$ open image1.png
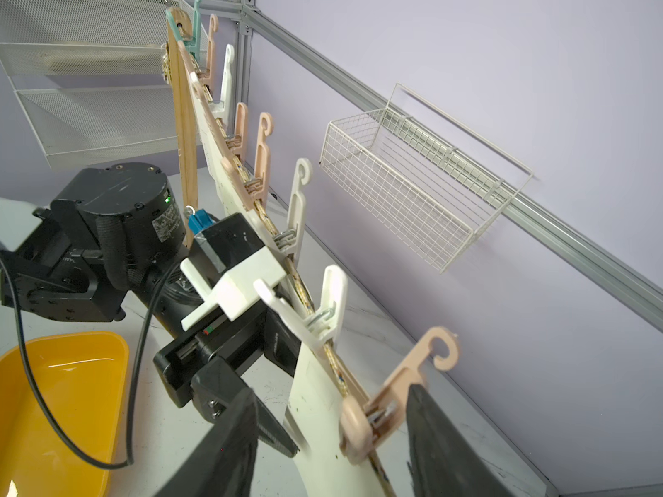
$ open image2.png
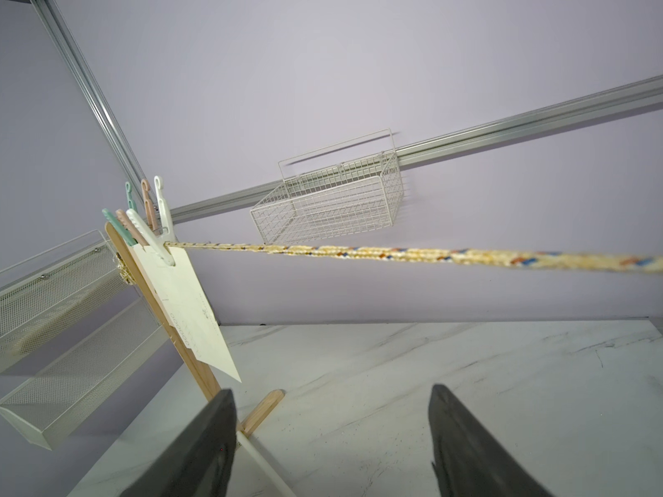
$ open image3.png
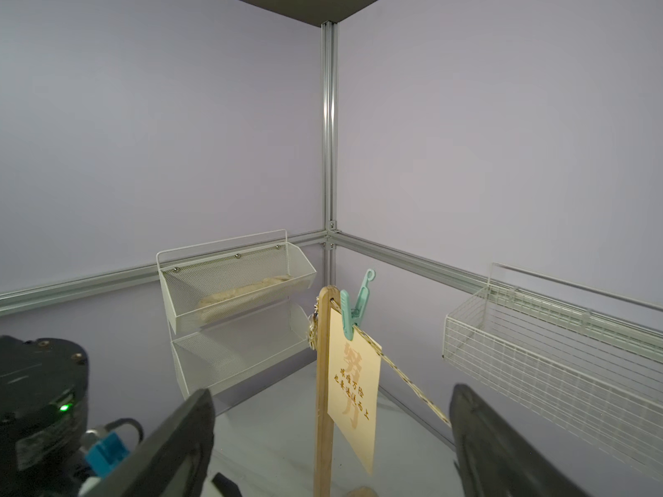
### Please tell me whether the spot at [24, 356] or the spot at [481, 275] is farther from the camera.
spot at [481, 275]

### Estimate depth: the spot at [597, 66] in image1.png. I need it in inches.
13.1

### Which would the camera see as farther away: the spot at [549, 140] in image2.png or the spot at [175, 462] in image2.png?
spot at [549, 140] in image2.png

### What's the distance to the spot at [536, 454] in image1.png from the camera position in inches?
23.3

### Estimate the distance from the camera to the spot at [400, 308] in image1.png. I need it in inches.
28.0

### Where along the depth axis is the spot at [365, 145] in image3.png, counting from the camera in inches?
29.1

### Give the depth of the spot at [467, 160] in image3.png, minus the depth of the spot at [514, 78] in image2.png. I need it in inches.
3.7

